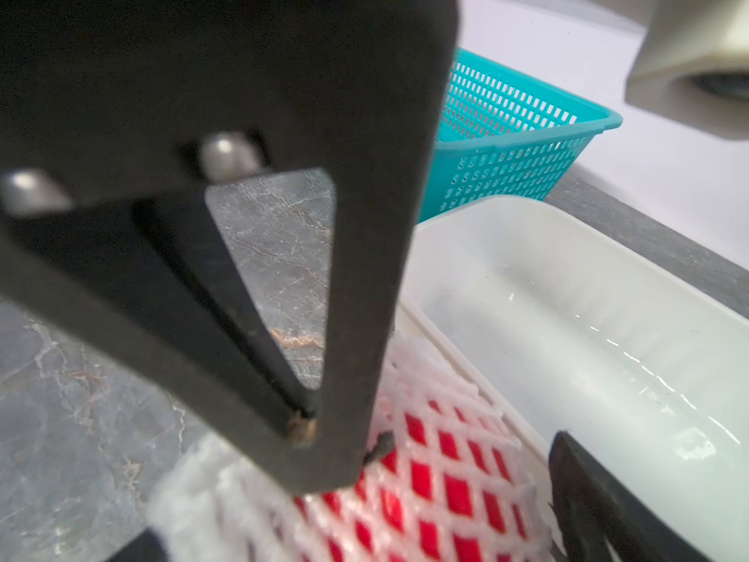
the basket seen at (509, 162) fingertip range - 230 millimetres
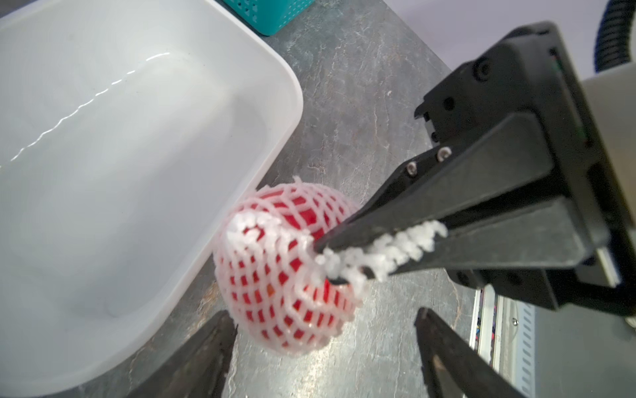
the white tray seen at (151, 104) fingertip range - 228 millimetres
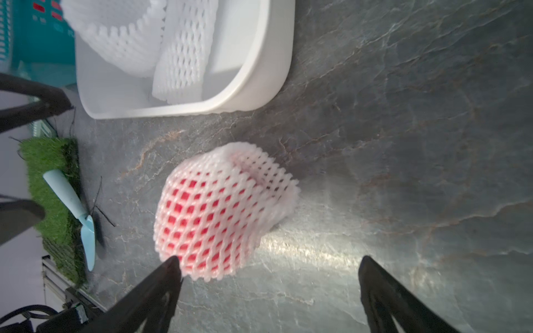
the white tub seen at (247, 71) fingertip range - 98 millimetres
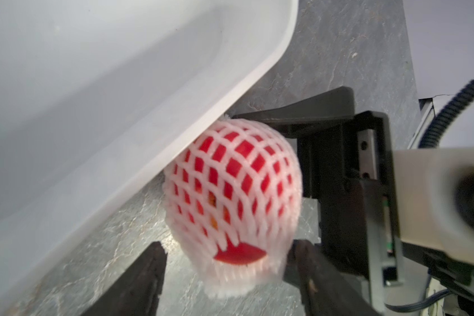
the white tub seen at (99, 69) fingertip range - 126 millimetres
